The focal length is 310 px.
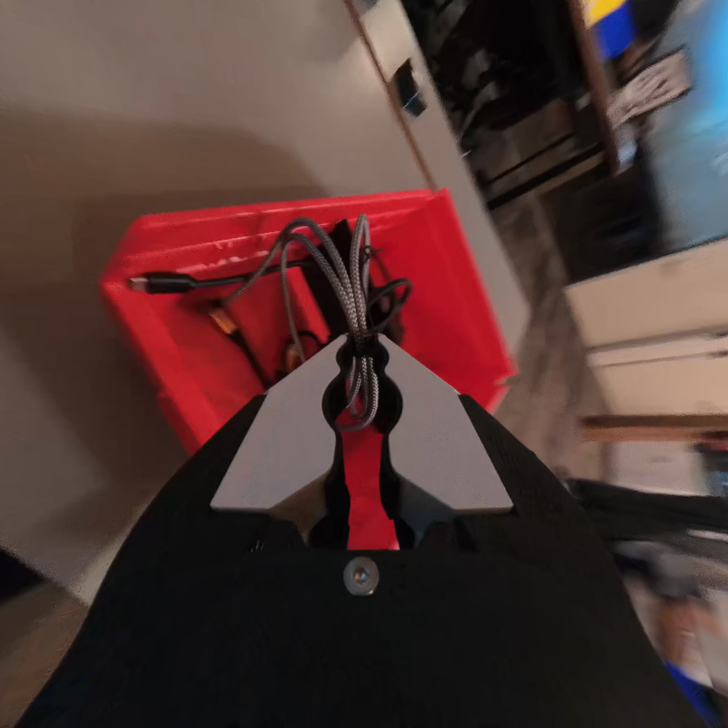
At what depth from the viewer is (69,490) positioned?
17.1 cm

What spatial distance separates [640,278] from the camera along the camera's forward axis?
3232 millimetres

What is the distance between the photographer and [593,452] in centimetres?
329.0

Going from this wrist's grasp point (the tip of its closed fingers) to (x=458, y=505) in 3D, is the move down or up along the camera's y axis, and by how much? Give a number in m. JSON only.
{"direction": "down", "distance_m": 0.043}

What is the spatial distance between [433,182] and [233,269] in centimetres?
42.3

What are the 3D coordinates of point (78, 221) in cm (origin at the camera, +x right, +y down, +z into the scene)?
(-17.9, -8.9, 19.1)

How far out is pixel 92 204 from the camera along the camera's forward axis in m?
0.197

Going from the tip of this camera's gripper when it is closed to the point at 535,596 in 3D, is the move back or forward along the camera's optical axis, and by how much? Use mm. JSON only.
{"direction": "back", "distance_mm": 106}

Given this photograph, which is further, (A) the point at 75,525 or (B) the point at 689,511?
(B) the point at 689,511

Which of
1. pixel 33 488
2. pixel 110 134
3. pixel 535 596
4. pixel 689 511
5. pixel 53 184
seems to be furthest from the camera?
pixel 689 511

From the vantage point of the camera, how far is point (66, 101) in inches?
7.68

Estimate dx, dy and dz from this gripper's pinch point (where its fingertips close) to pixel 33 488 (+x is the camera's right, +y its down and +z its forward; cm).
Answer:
(-17.5, 8.0, 0.9)

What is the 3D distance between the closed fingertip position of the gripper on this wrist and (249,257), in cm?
11.3

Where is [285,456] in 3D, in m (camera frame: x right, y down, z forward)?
(-0.019, 0.023, 0.076)

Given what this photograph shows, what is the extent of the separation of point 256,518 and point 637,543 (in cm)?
201.3

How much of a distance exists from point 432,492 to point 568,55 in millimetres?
1828

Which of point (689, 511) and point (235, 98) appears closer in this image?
point (235, 98)

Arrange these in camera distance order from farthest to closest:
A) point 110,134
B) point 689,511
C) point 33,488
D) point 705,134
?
point 705,134, point 689,511, point 110,134, point 33,488

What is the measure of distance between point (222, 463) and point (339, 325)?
0.216 metres

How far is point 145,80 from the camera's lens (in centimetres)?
22.8

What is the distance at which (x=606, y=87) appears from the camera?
3.737 feet

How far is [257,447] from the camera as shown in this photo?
7.8cm

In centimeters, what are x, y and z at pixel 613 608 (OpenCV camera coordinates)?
(4.1, 4.0, 5.0)

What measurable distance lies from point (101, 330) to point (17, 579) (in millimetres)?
168

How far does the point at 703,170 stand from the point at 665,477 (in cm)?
292.1

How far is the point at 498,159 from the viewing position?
2787mm

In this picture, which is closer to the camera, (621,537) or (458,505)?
(458,505)
